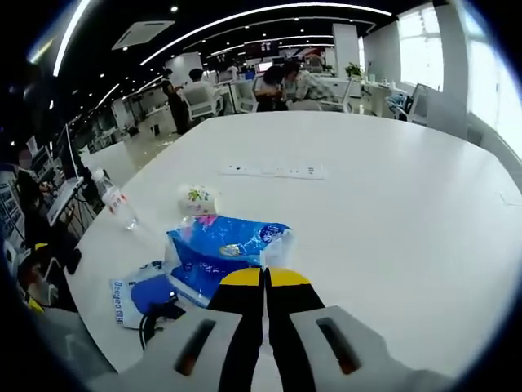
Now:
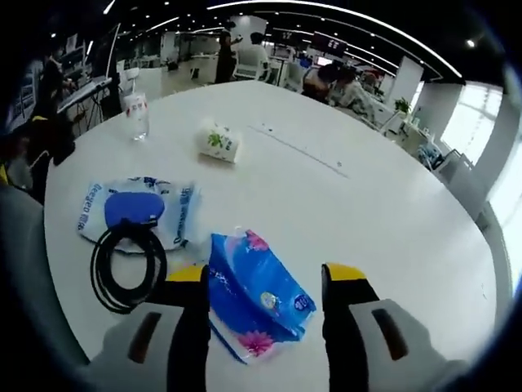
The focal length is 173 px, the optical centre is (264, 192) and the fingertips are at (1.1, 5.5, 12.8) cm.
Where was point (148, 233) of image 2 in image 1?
[174, 307]
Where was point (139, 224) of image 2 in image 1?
[165, 303]
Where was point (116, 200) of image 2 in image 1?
[138, 290]
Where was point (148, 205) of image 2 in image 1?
[164, 285]
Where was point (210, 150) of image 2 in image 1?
[192, 207]
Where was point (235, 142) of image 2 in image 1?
[212, 195]
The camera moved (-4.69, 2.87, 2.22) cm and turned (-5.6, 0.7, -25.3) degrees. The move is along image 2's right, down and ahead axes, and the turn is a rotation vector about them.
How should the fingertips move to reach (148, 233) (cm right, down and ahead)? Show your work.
Match in image 1: (174, 307)
Lens distortion: too large to triangulate
Depth ≈ 16.5 cm
Right of the camera ≈ -13.5 cm
Down from the camera ≈ 4.7 cm
From the fingertips = (right, down, depth) - fingertips = (-13.5, 4.7, 16.5) - (1.1, 5.5, 12.8) = (-14.6, -0.8, 3.7) cm
Between the fingers? no
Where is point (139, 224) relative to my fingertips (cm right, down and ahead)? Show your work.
Match in image 1: (165, 303)
Lens distortion: too large to triangulate
Depth ≈ 16.8 cm
Right of the camera ≈ -15.2 cm
Down from the camera ≈ 3.9 cm
From the fingertips = (right, down, depth) - fingertips = (-15.2, 3.9, 16.8) - (1.1, 5.5, 12.8) = (-16.3, -1.6, 4.0) cm
Between the fingers? no
